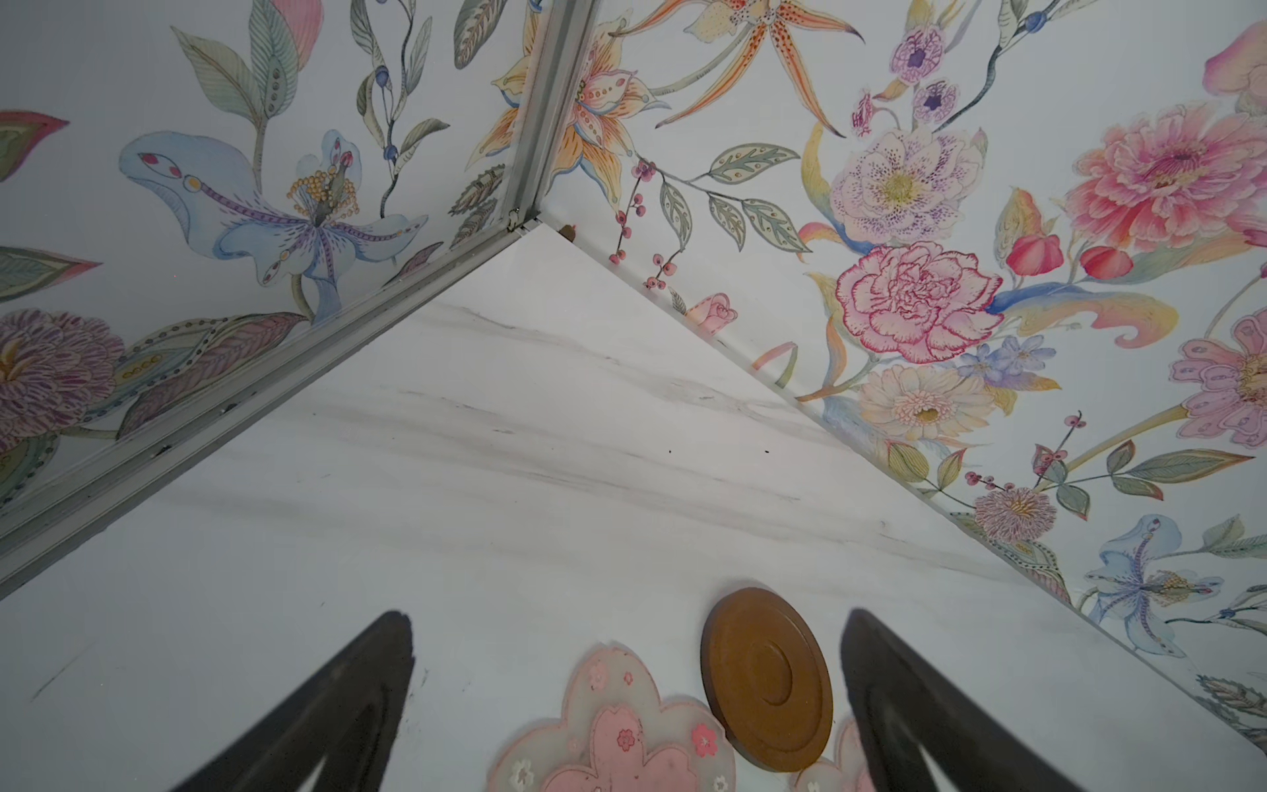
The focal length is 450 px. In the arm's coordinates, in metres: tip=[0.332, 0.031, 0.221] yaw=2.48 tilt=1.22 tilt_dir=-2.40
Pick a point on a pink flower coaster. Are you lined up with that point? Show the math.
Pink flower coaster: at (622, 744)
Going straight down, the gripper lands at: (462, 740)
Offset right in the picture ≈ 0.095 m
Offset up in the picture ≈ 0.000 m
Picture right, in the arm's axes = (cos(yaw), sin(yaw)) = (cos(2.48), sin(2.48)) = (-0.789, 0.614)
Picture up, in the arm's axes = (-sin(yaw), cos(yaw)) = (-0.614, -0.789)
Move = offset right × picture right + offset up × picture up = 0.095 × (-0.789, 0.614) + 0.000 × (-0.614, -0.789) = (-0.075, 0.058) m
New position = tip + move = (0.332, 0.031) + (-0.075, 0.058) = (0.257, 0.089) m
Distance to move = √((-0.075)² + 0.058²) = 0.095 m
Lined up (within 0.02 m)? 0.095 ≥ 0.02, so no
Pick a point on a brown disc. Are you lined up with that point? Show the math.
Brown disc: at (767, 683)
Going straight down, the gripper lands at: (462, 740)
Offset right in the picture ≈ 0.209 m
Offset up in the picture ≈ 0.035 m
Picture right, in the arm's axes = (cos(yaw), sin(yaw)) = (cos(2.48), sin(2.48)) = (-0.789, 0.614)
Picture up, in the arm's axes = (-sin(yaw), cos(yaw)) = (-0.614, -0.789)
Move = offset right × picture right + offset up × picture up = 0.209 × (-0.789, 0.614) + 0.035 × (-0.614, -0.789) = (-0.186, 0.101) m
New position = tip + move = (0.332, 0.031) + (-0.186, 0.101) = (0.146, 0.132) m
Distance to move = √((-0.186)² + 0.101²) = 0.212 m
Lined up (within 0.02 m)? 0.212 ≥ 0.02, so no
